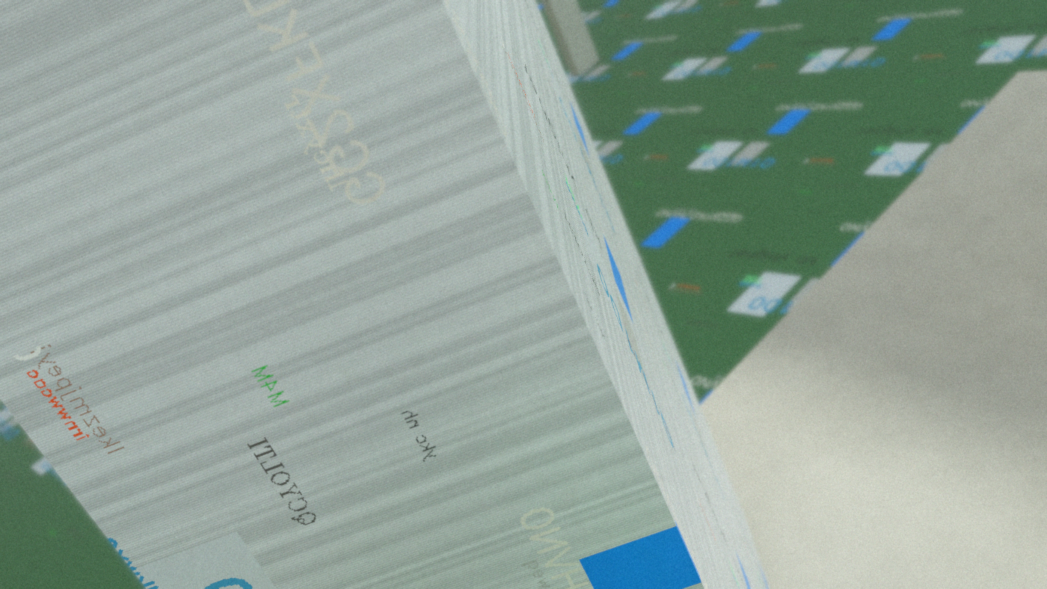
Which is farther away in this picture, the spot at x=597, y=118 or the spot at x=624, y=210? The spot at x=597, y=118
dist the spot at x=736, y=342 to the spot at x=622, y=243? ~1.33 m
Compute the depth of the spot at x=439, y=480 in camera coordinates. ~0.11 m
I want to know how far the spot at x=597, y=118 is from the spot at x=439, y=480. ~2.47 m
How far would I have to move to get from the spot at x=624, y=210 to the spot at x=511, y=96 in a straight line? ~1.96 m
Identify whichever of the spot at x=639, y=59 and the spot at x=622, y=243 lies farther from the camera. The spot at x=639, y=59
